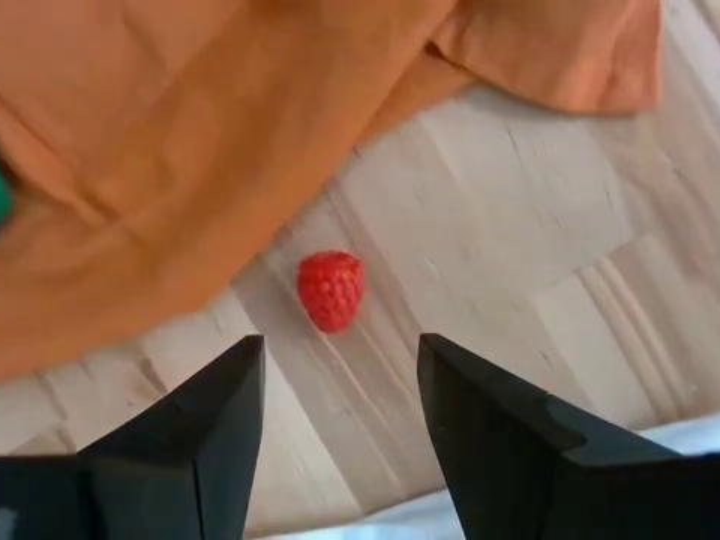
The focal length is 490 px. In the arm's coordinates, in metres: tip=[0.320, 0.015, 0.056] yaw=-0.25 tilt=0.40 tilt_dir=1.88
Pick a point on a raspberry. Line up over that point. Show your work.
Raspberry: pixel (329, 288)
Where the gripper would land: (373, 318)
Offset right in the image ≈ -0.012 m
Offset up in the image ≈ 0.012 m
Image right, in the arm's axes = (cos(yaw), sin(yaw)) = (cos(-0.25), sin(-0.25)) = (0.969, -0.247)
Image up, in the arm's axes = (-sin(yaw), cos(yaw)) = (0.247, 0.969)
Move = offset right × image right + offset up × image up = -0.012 × (0.969, -0.247) + 0.012 × (0.247, 0.969) = (-0.009, 0.015) m
New position = tip + move = (0.320, 0.015) + (-0.009, 0.015) = (0.311, 0.030) m
Length of the move = √((-0.009)² + 0.015²) = 0.017 m
Lined up before the move (within 0.02 m)? 0.017 < 0.02, so yes
